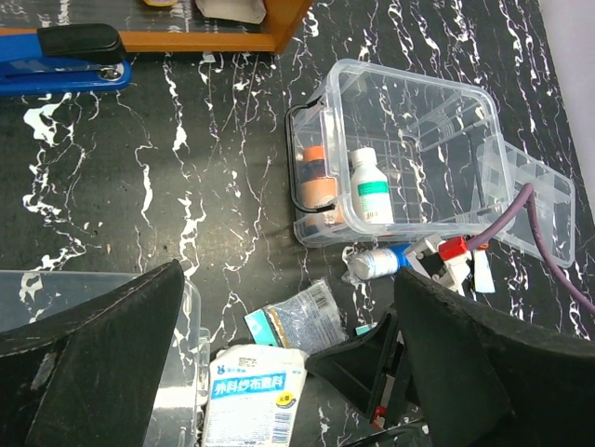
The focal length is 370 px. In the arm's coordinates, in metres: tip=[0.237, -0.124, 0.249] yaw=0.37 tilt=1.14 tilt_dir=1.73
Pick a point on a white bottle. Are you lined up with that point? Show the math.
White bottle: at (373, 205)
Spot straight below the gripper: (191, 294)
Offset right in the image: about 0.187 m
Offset up in the image: about 0.101 m
Image right, in the arm's axes = (cos(yaw), sin(yaw)) = (cos(0.37), sin(0.37)) = (0.932, 0.362)
Image up, in the arm's axes = (-sin(yaw), cos(yaw)) = (-0.362, 0.932)
Move = offset right * image right + offset up * image up = 0.187 * (0.932, 0.362) + 0.101 * (-0.362, 0.932) = (0.138, 0.162) m
Target = tip + move = (0.237, -0.124) + (0.138, 0.162) = (0.375, 0.038) m
Distance to move = sqrt(0.138^2 + 0.162^2) = 0.213 m
Lined up (within 0.02 m)? 0.213 >= 0.02, so no
